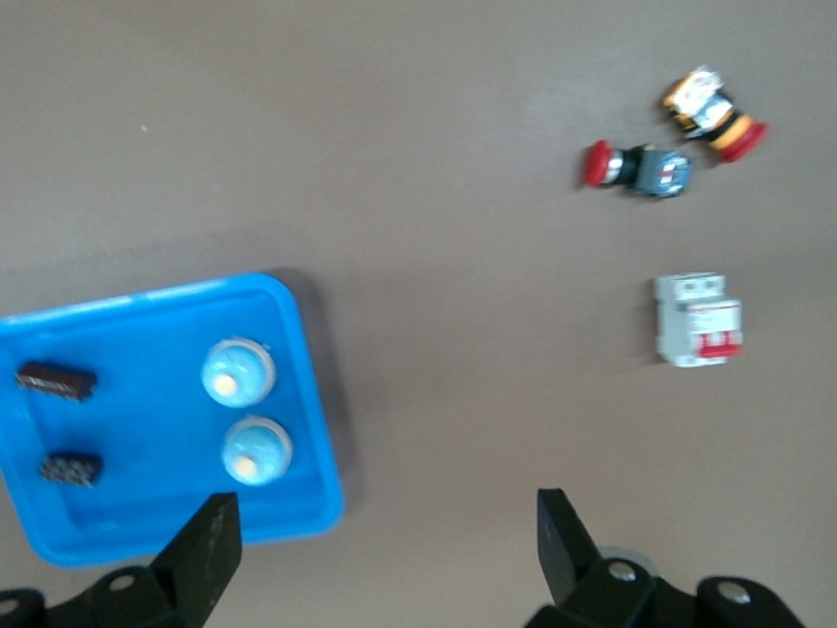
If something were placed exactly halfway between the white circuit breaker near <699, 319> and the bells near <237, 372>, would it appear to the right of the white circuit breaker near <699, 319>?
No.
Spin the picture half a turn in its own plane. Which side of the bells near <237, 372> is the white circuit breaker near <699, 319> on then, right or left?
Left.
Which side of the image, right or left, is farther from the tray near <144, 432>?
Right.
